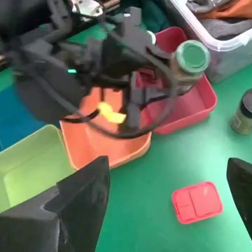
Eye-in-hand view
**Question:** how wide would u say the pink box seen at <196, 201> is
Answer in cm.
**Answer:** 4.7cm.

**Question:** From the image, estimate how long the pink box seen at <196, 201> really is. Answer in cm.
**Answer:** 6.7cm.

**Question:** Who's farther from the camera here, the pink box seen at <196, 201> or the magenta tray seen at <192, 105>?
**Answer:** The magenta tray.

